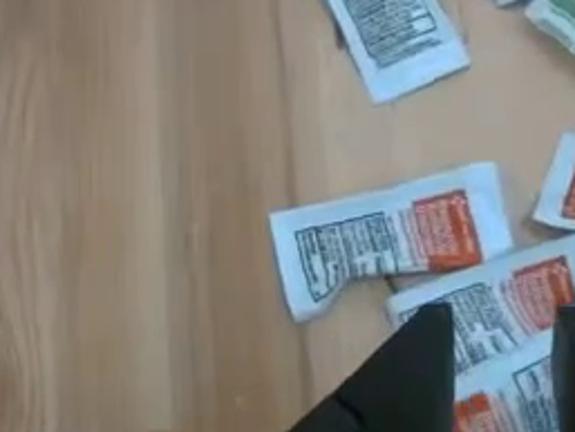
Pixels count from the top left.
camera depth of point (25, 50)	211mm
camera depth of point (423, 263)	191mm
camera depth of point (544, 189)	194mm
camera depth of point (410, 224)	194mm
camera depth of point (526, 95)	202mm
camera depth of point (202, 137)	203mm
